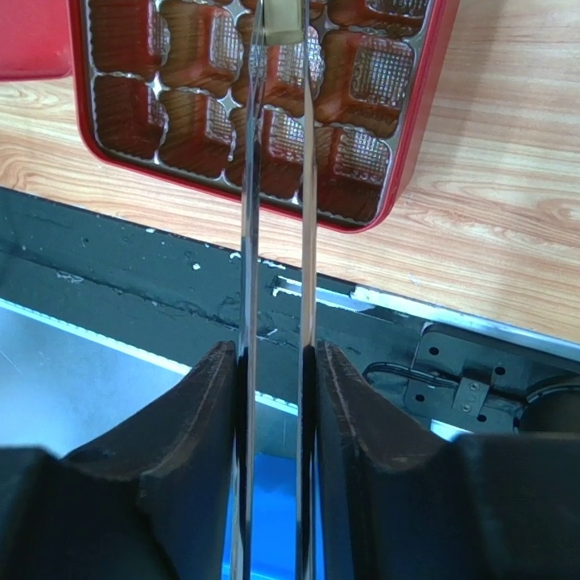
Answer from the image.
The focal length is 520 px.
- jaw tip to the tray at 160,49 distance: 20.4 cm
